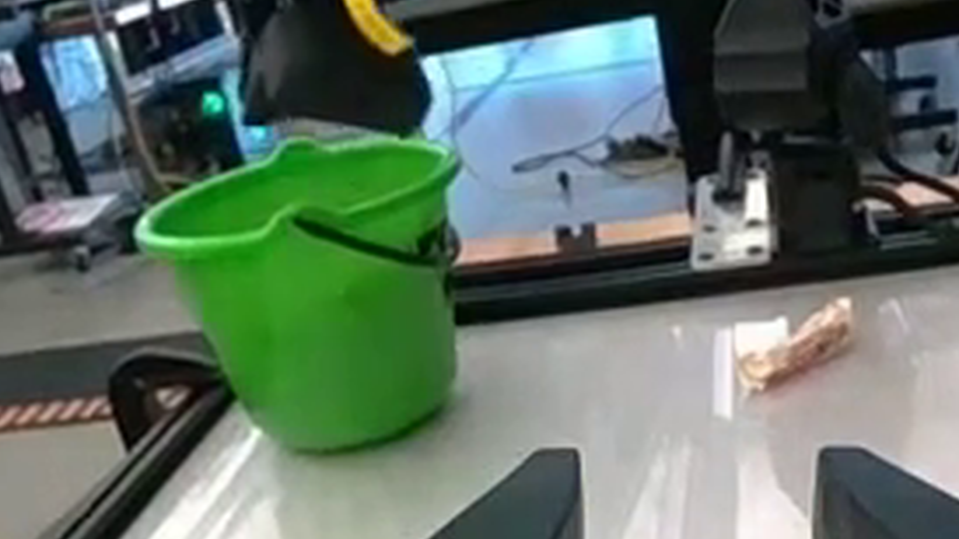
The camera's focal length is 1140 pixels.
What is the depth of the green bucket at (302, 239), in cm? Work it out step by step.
Physical size: about 12.5 cm
Edge pixels: (187, 295), (446, 295)
Size in the image = 446 - 187 = 259 px
Depth = focal length * physical size / size in the image = 1140 * 12.5 / 259 = 55.0 cm
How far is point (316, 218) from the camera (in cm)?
51.7
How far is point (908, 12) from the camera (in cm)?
136.9
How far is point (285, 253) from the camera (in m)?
0.523
